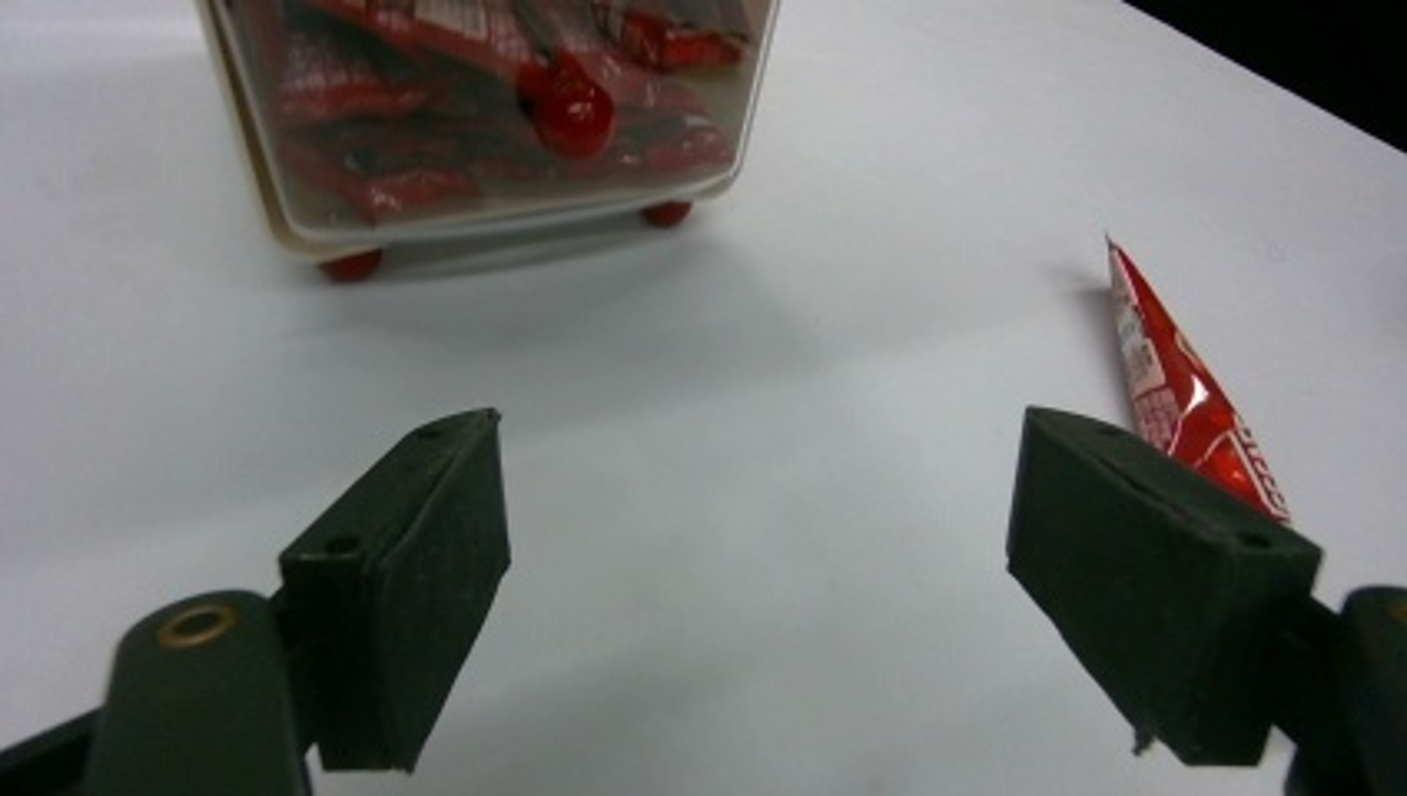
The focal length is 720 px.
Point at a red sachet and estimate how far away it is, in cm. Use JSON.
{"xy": [1192, 429], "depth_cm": 18.1}
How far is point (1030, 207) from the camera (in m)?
0.274
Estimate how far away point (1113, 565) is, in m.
0.077
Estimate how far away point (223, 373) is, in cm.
16.0
